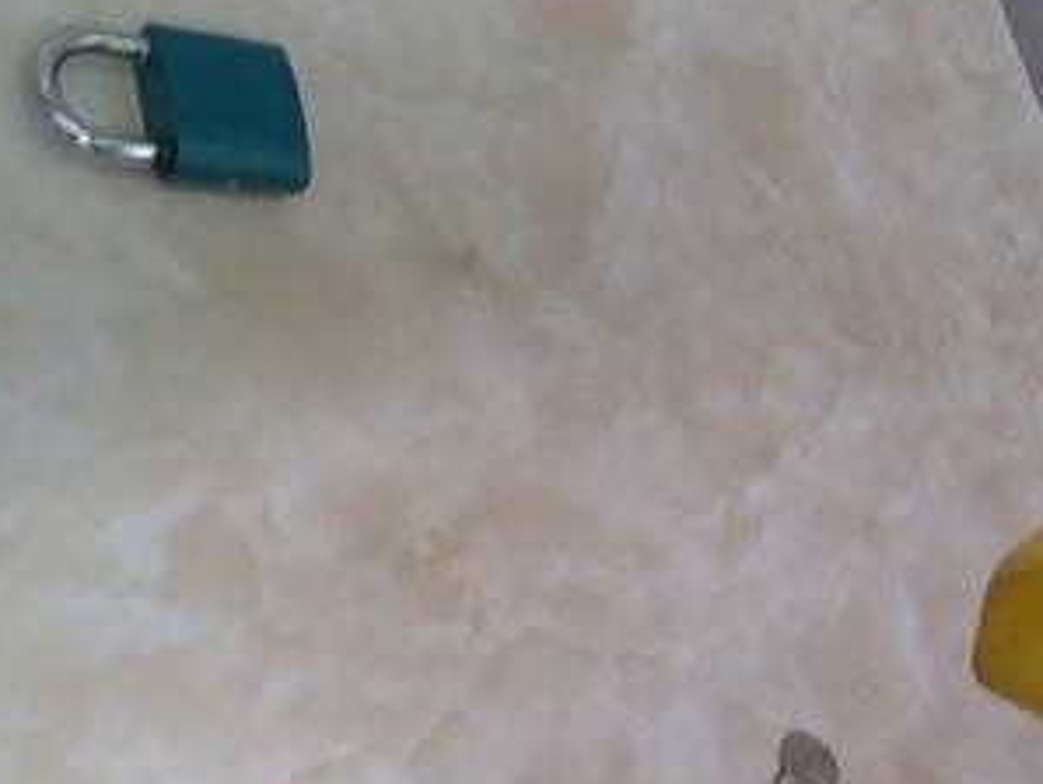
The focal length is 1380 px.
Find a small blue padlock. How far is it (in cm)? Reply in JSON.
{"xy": [225, 117], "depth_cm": 31.6}
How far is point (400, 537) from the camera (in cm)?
33.2
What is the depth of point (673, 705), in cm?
37.7
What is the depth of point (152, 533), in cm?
28.9
